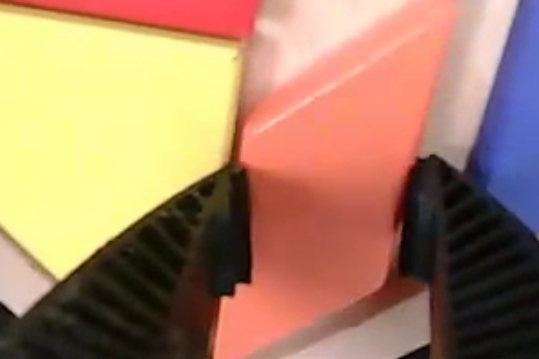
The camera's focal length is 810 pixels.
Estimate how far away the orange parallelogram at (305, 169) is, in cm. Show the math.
Physical span: about 2.5 cm
Endpoints: (239, 152), (399, 194)
Apparent span = sqrt((399 - 239)^2 + (194 - 152)^2) = 165 px
Distance from the camera = focal length * physical span / apparent span = 810 * 2.5 / 165 = 12.3 cm
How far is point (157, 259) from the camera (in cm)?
10.1
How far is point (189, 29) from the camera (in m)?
0.111
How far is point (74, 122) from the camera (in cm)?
11.7
